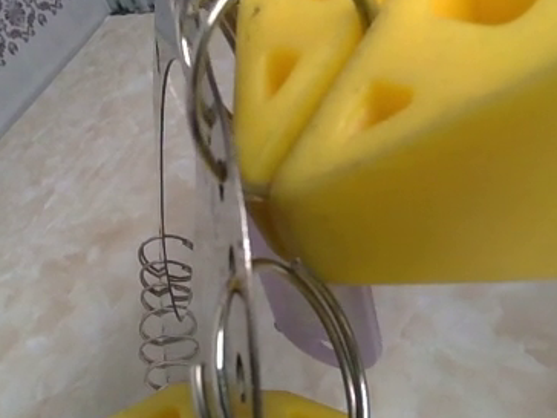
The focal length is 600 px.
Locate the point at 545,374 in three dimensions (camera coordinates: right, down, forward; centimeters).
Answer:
(13.4, 8.3, 31.4)

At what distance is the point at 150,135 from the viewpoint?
551 millimetres

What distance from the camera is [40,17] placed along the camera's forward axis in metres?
0.704

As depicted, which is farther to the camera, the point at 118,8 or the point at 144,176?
the point at 118,8

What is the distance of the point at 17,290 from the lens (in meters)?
0.454

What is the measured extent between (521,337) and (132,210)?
299mm

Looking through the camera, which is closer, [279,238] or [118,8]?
[279,238]

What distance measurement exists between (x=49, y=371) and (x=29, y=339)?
0.123 feet

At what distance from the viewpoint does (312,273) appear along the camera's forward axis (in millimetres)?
65

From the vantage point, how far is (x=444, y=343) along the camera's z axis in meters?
0.338

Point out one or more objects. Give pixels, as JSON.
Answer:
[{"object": "keyring", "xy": [361, 392]}]

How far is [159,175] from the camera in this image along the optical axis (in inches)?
19.44

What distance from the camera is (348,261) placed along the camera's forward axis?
0.205 ft

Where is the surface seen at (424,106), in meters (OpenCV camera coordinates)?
(0.012, -0.009, 0.052)

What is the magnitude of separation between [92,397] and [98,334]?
0.154ft

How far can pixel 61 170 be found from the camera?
549 millimetres

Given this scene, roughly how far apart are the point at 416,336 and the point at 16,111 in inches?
20.74

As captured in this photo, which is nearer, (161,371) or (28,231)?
(161,371)
